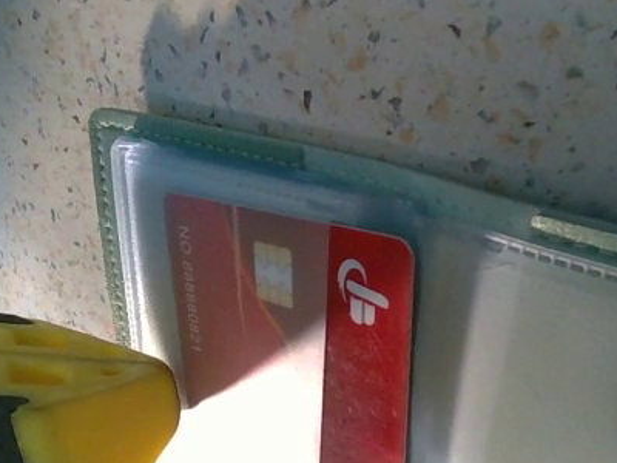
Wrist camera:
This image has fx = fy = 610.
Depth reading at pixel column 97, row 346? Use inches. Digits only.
5.2
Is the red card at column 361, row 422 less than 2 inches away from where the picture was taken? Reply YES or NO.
NO
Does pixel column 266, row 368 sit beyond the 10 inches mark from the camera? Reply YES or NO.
NO
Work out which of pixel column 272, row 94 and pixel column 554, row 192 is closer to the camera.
pixel column 554, row 192
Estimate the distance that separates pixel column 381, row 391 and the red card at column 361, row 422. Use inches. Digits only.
0.3
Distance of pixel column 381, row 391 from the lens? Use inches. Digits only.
3.9
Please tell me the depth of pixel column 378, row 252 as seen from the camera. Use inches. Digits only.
3.6
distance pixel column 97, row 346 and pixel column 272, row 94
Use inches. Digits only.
2.6
